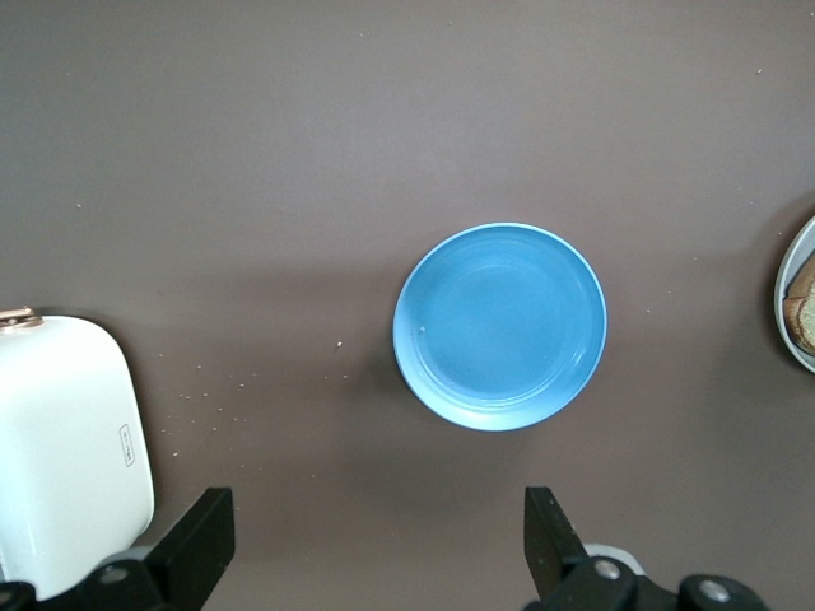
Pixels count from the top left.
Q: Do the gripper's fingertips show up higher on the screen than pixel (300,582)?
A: Yes.
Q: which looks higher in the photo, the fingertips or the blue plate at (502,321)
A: In the photo, the blue plate at (502,321) appears higher than the fingertips.
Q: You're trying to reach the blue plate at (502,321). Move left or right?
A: I'm going with right.
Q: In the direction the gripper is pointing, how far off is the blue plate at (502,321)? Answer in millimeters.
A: I'd say 312 millimeters.
